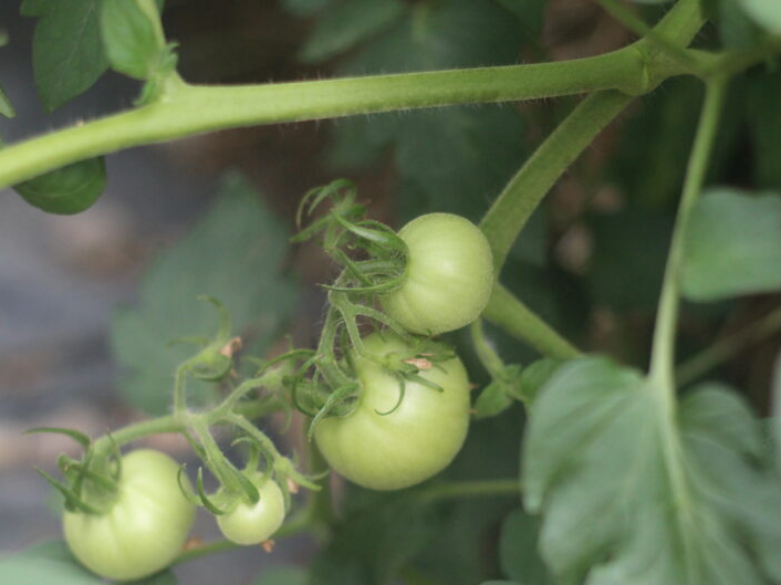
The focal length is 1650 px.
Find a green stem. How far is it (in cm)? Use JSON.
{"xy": [676, 246], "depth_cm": 35.7}
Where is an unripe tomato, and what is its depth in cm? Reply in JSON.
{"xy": [403, 426], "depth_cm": 40.6}
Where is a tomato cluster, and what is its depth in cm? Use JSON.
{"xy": [397, 404], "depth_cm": 40.2}
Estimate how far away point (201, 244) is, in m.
0.580
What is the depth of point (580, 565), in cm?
36.1
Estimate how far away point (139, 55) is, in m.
0.388
